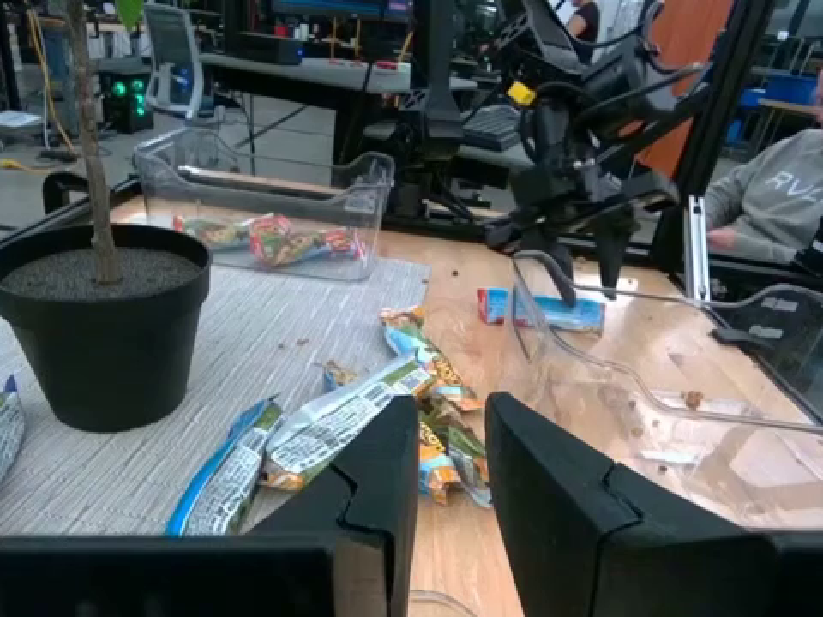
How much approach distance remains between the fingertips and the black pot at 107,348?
About 17.7 cm along the axis.

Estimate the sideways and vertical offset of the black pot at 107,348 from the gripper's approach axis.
Move 16.7 cm left and 6.4 cm down.

